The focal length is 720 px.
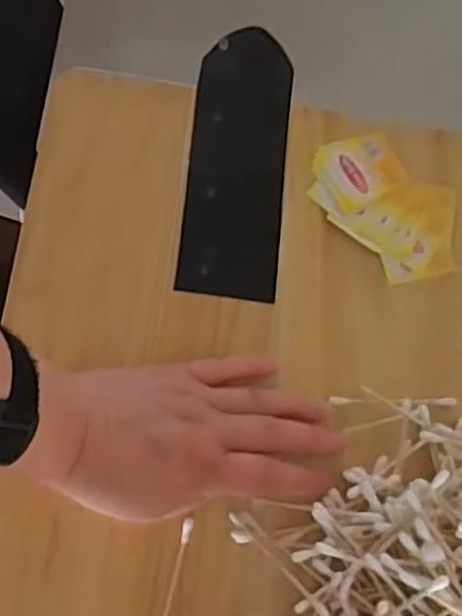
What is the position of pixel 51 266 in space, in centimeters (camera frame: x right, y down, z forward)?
(-11.0, -2.5, 42.8)

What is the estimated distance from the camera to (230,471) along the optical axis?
38.2cm

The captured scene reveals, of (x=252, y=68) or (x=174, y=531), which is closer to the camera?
(x=174, y=531)

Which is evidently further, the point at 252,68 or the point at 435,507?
the point at 252,68

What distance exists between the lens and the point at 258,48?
1.572ft

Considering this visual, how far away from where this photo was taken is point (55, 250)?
43.1cm

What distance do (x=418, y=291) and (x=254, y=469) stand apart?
6.10 inches

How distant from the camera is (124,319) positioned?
0.430 m

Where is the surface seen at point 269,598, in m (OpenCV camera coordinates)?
(0.019, 0.160, 0.411)

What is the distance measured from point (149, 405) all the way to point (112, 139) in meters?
0.170

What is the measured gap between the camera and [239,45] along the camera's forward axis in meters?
0.478

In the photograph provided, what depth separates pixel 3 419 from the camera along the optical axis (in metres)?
0.301

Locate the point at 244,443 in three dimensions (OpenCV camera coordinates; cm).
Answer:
(0.6, 7.2, 39.6)

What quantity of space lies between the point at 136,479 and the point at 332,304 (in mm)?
162

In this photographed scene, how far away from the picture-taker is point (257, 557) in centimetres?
41.6

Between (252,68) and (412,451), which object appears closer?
(412,451)

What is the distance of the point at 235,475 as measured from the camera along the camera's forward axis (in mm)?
383

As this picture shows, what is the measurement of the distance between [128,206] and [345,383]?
0.168 m

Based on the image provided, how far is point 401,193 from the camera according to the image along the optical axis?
468 millimetres

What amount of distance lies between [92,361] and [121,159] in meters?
0.128

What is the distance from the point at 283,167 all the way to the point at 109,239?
12.0cm
